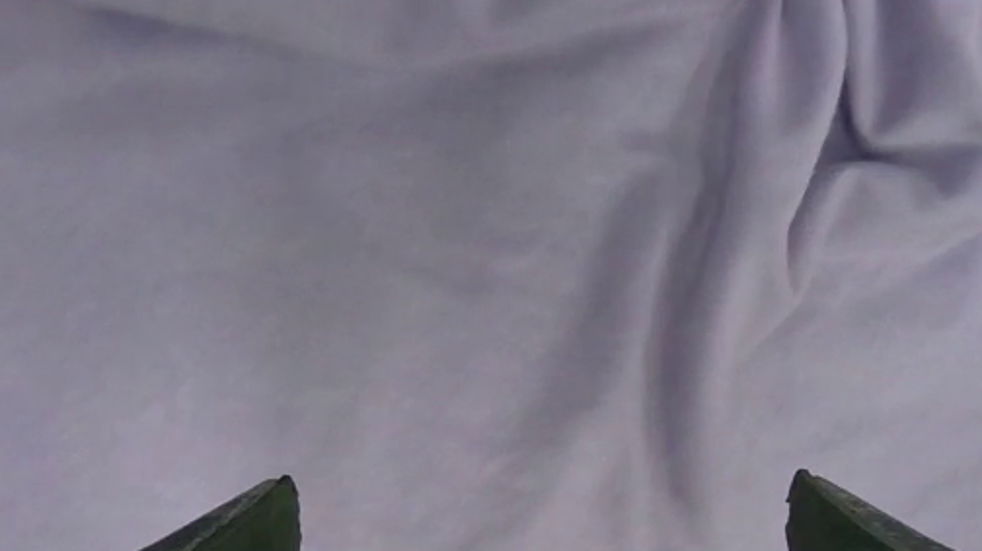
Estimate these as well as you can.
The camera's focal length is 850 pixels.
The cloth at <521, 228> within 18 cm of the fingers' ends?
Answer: yes
